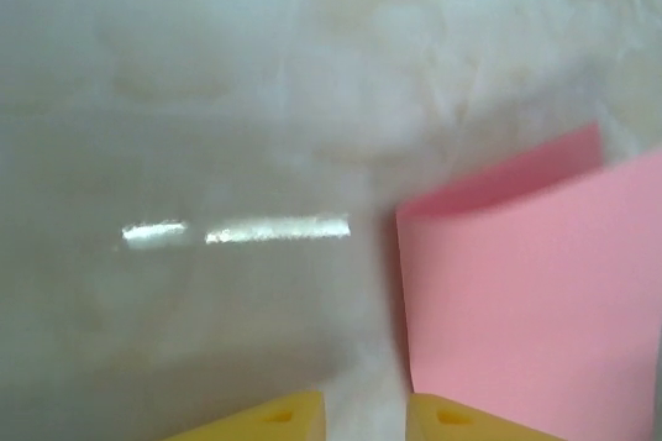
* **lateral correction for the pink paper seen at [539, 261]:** right
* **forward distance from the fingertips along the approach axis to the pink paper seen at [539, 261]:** 5.3 cm
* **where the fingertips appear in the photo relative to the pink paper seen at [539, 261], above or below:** below
